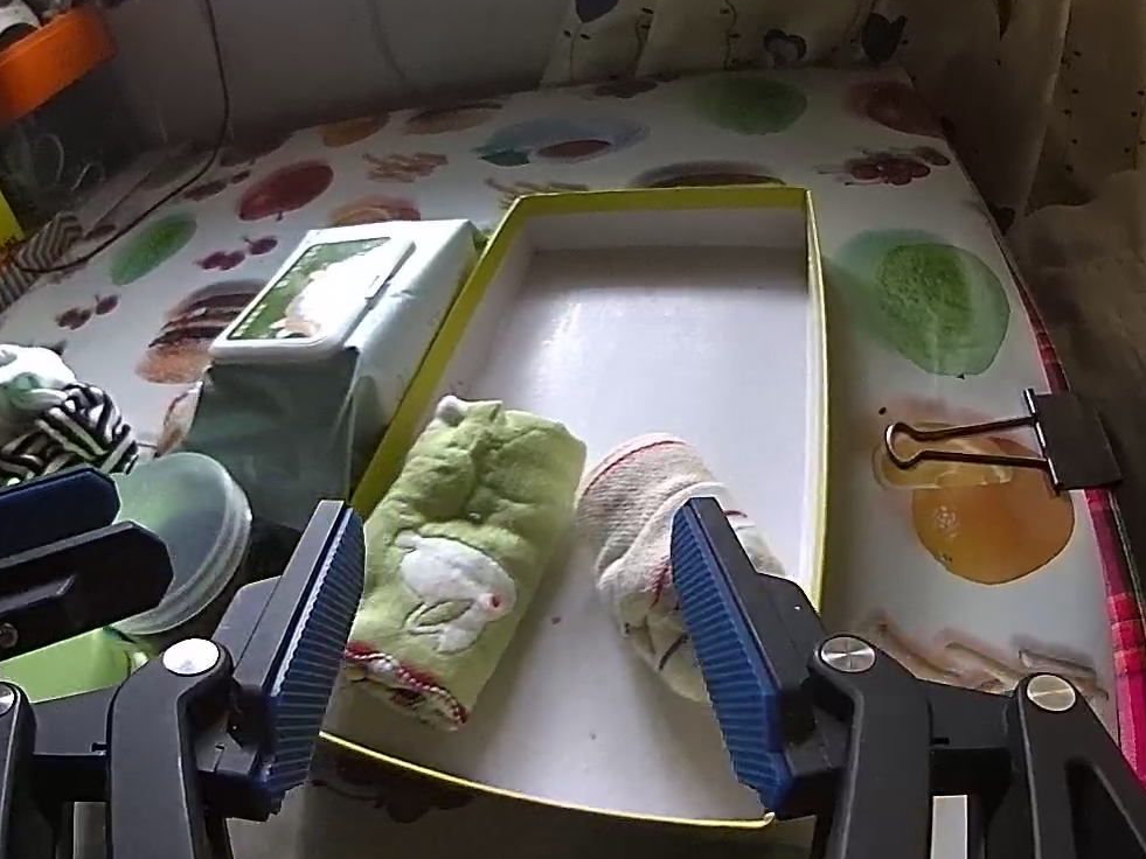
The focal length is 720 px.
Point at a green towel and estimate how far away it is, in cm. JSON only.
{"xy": [465, 536], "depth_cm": 22.1}
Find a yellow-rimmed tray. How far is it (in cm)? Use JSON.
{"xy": [620, 314], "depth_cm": 33.2}
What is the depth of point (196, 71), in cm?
71.6
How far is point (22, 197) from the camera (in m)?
0.682
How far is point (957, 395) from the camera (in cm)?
24.6
